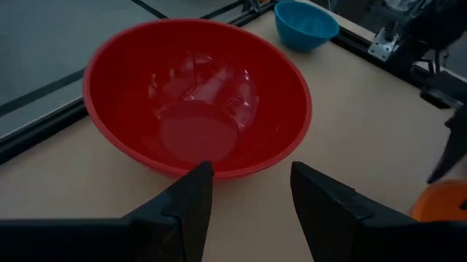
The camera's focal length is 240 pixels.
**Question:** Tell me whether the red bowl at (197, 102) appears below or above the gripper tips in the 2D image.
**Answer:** Above

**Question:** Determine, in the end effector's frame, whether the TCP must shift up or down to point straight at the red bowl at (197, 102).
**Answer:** Down

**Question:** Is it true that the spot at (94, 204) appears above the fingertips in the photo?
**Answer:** No

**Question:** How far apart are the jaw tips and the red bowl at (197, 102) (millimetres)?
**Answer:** Roughly 273 mm

